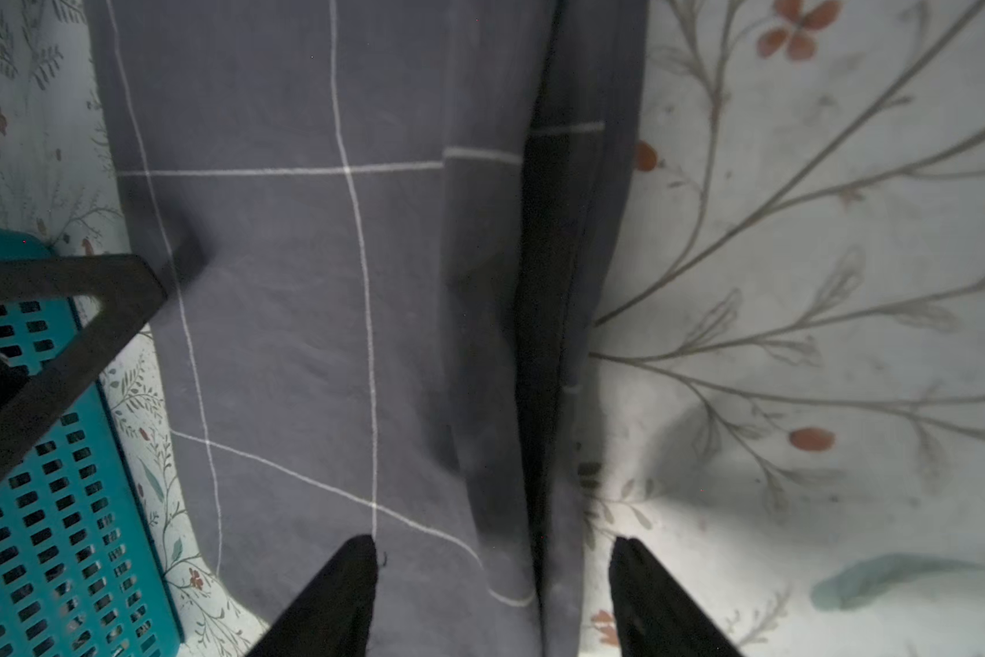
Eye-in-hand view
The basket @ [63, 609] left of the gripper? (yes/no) yes
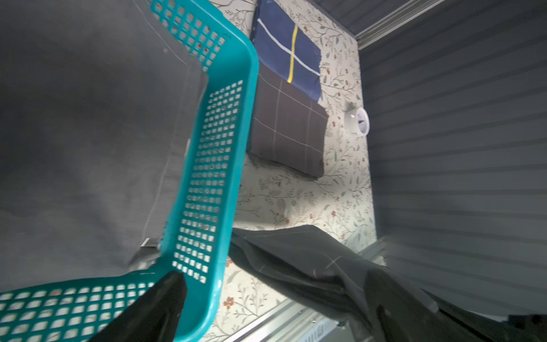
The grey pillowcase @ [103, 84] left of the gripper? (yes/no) yes
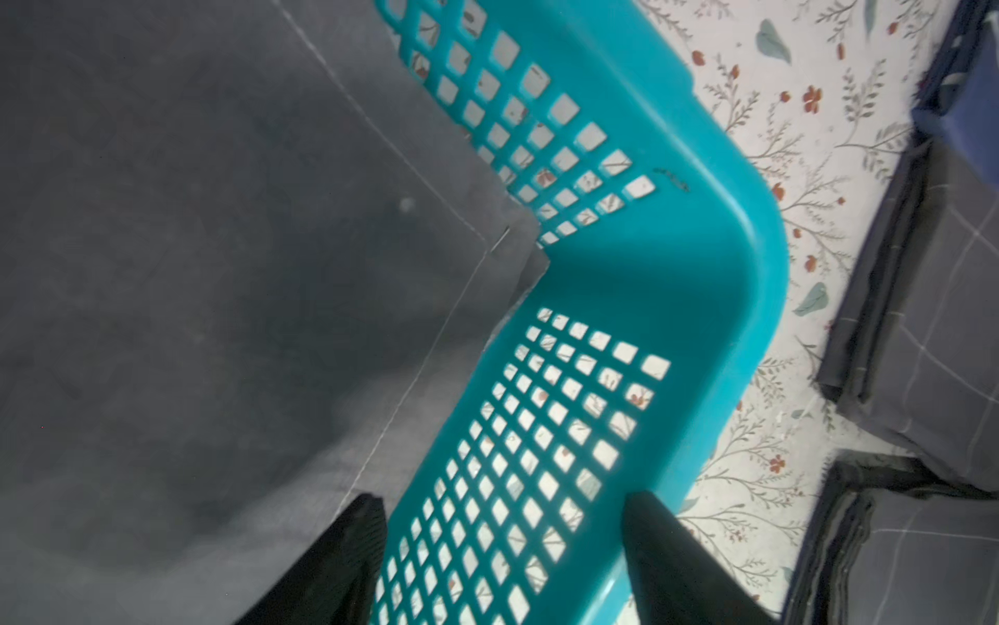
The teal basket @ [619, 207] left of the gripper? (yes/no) no
